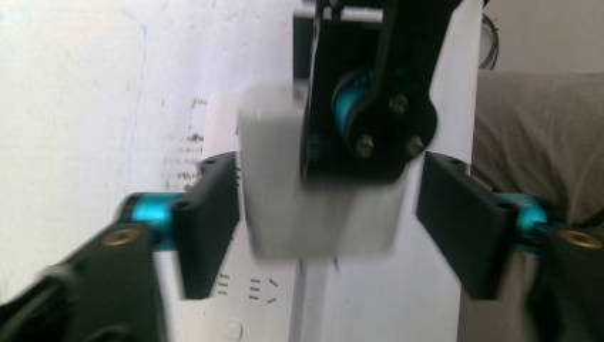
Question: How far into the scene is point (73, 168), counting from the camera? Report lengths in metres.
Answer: 0.292

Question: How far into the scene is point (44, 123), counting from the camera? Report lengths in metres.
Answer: 0.299

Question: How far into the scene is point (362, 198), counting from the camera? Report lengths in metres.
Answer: 0.139

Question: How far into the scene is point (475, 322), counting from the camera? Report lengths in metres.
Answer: 0.368

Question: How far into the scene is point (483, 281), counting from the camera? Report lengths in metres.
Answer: 0.079

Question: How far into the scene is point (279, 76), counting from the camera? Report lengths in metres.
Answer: 0.274

